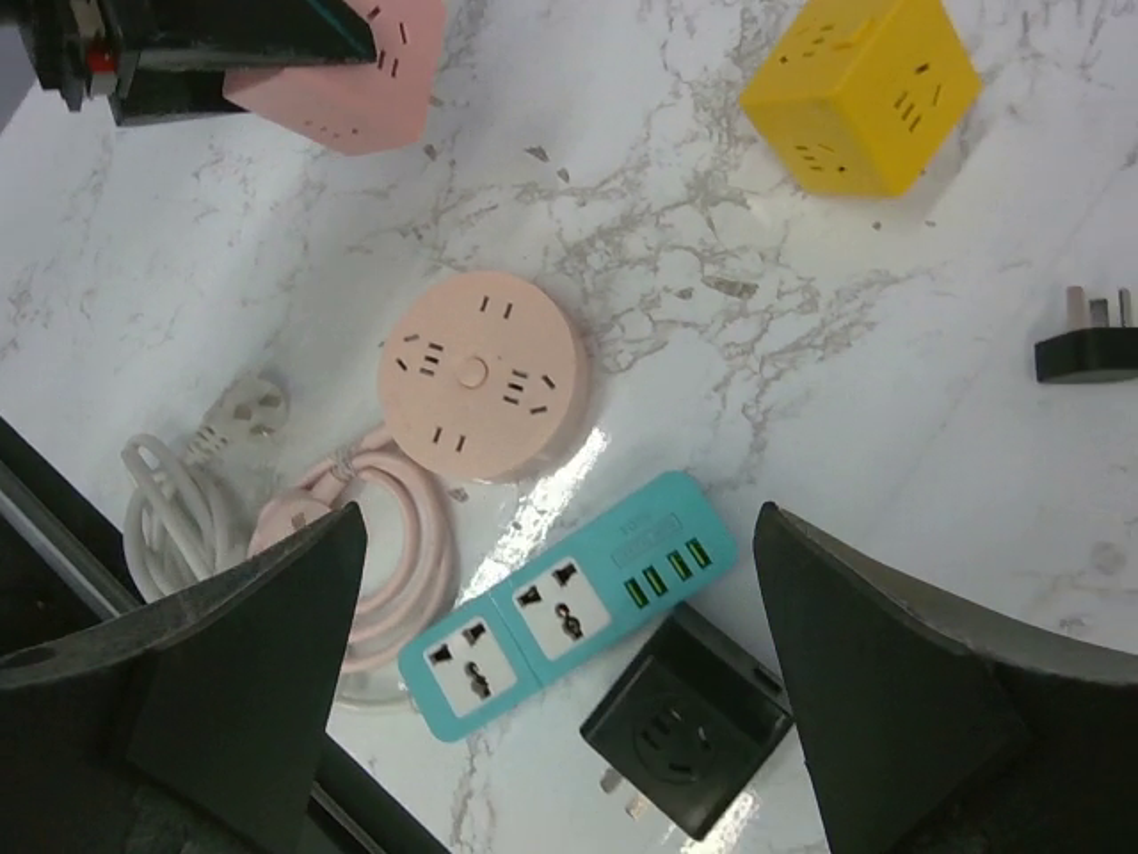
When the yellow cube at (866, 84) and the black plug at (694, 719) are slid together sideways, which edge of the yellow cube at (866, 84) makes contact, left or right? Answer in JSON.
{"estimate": "left"}
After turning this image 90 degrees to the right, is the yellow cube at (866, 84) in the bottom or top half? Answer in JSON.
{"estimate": "bottom"}
